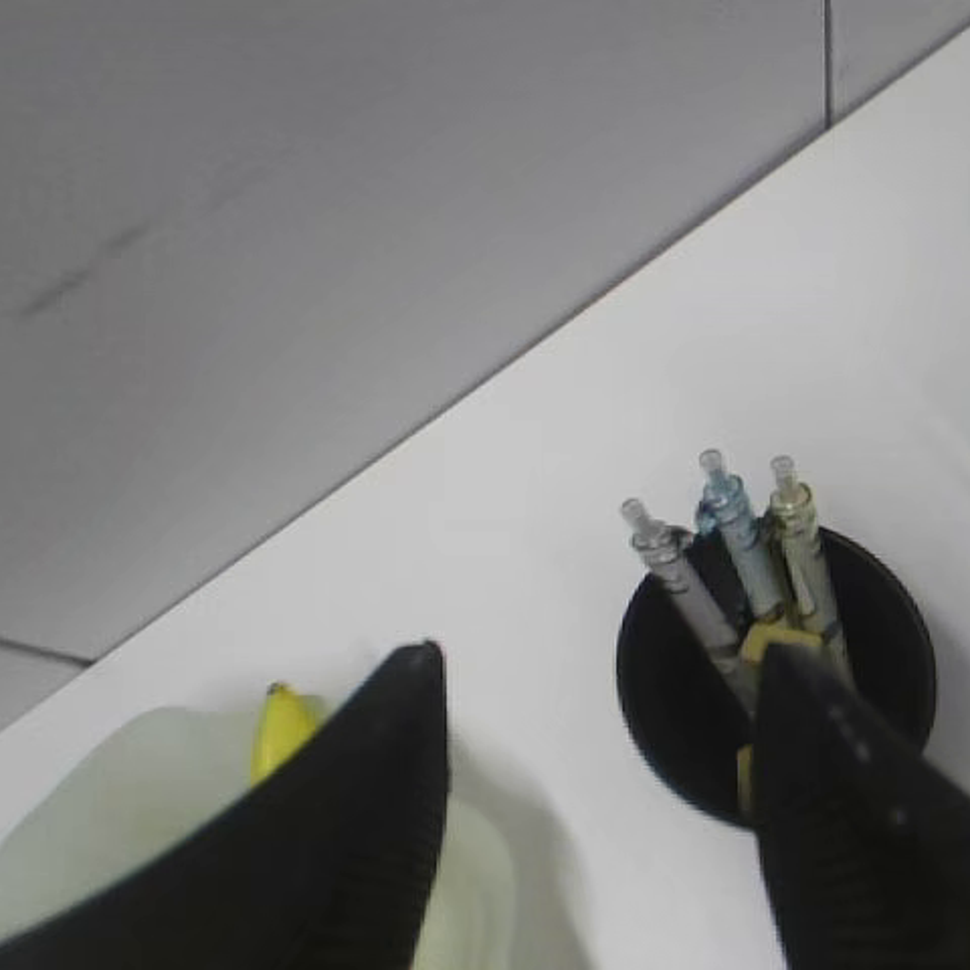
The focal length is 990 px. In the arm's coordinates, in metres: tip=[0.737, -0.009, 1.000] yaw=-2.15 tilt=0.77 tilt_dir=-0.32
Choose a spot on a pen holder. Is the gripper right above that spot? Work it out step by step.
Pen holder: pixel (688, 726)
Where the gripper would land: (722, 791)
Gap right in the image ≈ -0.010 m
Gap up in the image ≈ 0.016 m
Image right, in the arm's axes = (cos(yaw), sin(yaw)) = (cos(-2.15), sin(-2.15)) = (-0.547, -0.837)
Image up, in the arm's axes = (-sin(yaw), cos(yaw)) = (0.837, -0.547)
Move = gap right × image right + gap up × image up = -0.010 × (-0.547, -0.837) + 0.016 × (0.837, -0.547) = (0.019, 0.000) m
Goal = tip + move = (0.737, -0.009) + (0.019, 0.000) = (0.756, -0.009) m
Distance to move = √(0.019² + 0.000²) = 0.019 m
Lined up (within 0.02 m)? 0.019 < 0.02, so yes
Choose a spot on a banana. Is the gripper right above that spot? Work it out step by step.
Banana: pixel (287, 718)
Where the gripper would land: (722, 791)
Gap right in the image ≈ -0.141 m
Gap up in the image ≈ 0.022 m
Image right, in the arm's axes = (cos(yaw), sin(yaw)) = (cos(-2.15), sin(-2.15)) = (-0.547, -0.837)
Image up, in the arm's axes = (-sin(yaw), cos(yaw)) = (0.837, -0.547)
Move = gap right × image right + gap up × image up = -0.141 × (-0.547, -0.837) + 0.022 × (0.837, -0.547) = (0.096, 0.106) m
Goal = tip + move = (0.737, -0.009) + (0.096, 0.106) = (0.833, 0.097) m
Distance to move = √(0.096² + 0.106²) = 0.143 m
Lined up (within 0.02 m)? 0.143 ≥ 0.02, so no
